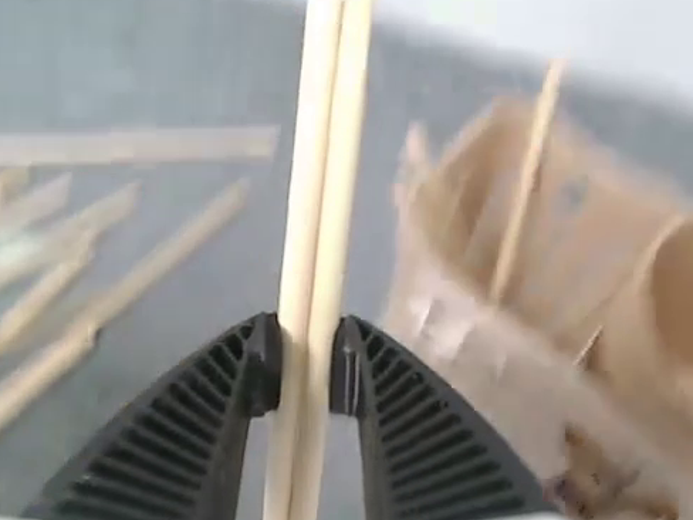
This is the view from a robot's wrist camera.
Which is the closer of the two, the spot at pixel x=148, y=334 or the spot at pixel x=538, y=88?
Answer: The spot at pixel x=148, y=334, by the look of it.
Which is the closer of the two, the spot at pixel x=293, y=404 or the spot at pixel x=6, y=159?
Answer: The spot at pixel x=293, y=404, by the look of it.
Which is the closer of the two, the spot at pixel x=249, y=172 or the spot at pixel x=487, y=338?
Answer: The spot at pixel x=487, y=338, by the look of it.
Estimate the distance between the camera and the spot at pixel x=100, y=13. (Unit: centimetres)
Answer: It's 44.4 centimetres away.
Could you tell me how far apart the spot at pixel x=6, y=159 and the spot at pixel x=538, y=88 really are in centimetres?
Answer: About 34.9 centimetres apart.
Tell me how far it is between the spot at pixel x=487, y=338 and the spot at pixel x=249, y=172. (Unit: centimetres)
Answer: Around 22.7 centimetres.
